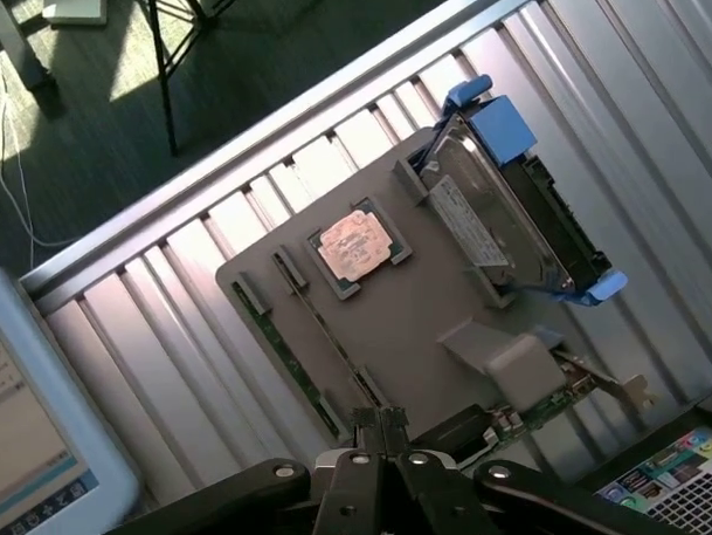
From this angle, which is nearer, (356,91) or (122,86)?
(356,91)

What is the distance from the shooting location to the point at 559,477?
1.188 feet

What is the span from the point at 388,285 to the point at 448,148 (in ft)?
0.47

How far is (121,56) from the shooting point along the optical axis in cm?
121.3

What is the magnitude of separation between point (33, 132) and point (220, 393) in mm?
1236

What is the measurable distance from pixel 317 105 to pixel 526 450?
31.9 cm

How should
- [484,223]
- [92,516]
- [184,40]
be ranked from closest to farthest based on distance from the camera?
[484,223] → [92,516] → [184,40]

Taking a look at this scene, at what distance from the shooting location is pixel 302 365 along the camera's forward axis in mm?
352

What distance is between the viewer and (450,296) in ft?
1.17

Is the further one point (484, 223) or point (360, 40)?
point (360, 40)

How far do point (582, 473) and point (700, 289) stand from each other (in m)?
0.17

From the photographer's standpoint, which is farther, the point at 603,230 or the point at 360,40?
the point at 360,40

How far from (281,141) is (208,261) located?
0.368ft

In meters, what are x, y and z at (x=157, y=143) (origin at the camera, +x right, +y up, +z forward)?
(-0.523, 0.326, 1.196)

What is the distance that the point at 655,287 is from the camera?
364 millimetres

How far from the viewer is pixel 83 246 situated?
363 mm

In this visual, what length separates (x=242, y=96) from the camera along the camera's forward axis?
3.915ft

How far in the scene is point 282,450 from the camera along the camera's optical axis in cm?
36.0

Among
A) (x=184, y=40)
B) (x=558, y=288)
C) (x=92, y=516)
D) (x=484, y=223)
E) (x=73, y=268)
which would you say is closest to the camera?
(x=558, y=288)

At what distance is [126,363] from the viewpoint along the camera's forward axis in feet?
1.19

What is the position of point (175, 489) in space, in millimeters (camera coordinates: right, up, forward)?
(-143, -176, 359)

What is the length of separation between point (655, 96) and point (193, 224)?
1.249 feet

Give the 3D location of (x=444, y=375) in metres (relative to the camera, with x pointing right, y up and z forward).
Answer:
(0.068, -0.083, 0.355)
